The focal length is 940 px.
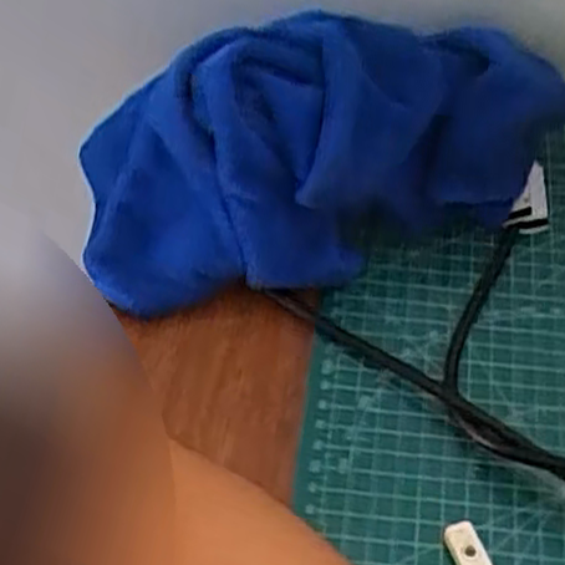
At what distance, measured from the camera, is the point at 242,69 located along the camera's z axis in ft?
1.372

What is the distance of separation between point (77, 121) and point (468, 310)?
0.496 metres

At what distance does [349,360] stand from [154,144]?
143 mm

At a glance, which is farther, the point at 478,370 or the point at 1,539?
the point at 478,370

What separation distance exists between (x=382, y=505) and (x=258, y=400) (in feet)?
0.242

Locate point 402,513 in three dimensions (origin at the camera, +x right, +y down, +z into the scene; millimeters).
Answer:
(50, 96, 386)

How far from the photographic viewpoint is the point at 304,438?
41.2 cm

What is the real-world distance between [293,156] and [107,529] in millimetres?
193

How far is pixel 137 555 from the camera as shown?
31.3 cm

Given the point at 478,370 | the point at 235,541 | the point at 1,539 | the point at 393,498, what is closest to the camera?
the point at 235,541

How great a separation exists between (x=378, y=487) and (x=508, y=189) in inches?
6.23

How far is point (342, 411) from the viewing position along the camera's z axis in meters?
0.416

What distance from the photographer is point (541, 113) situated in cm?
48.6

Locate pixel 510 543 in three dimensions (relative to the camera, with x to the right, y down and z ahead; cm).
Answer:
(9.3, 10.6, 37.7)

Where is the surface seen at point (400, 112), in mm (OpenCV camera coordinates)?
(56, -80, 442)

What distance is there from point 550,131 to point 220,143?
0.180m

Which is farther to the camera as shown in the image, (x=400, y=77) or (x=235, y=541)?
(x=400, y=77)

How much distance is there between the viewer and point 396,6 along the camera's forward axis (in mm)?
492

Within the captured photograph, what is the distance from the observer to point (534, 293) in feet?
1.496

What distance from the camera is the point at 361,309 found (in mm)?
446

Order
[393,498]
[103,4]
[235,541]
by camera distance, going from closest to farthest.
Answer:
1. [235,541]
2. [393,498]
3. [103,4]

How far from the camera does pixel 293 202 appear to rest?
0.427 metres

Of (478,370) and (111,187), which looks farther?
(111,187)
